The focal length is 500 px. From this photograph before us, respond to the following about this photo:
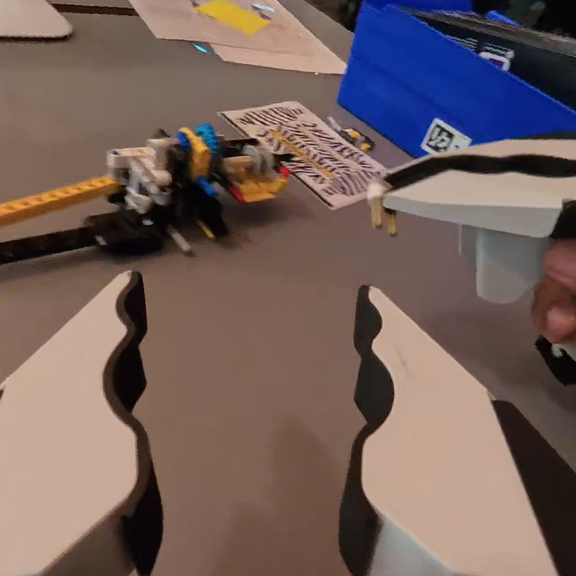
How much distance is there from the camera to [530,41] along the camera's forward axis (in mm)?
465

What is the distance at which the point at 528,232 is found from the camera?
0.20 metres

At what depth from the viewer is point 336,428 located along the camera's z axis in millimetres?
245

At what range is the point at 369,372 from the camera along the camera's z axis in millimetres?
105

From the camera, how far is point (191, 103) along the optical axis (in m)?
0.45

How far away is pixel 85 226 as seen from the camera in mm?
269

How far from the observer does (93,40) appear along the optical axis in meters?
0.48
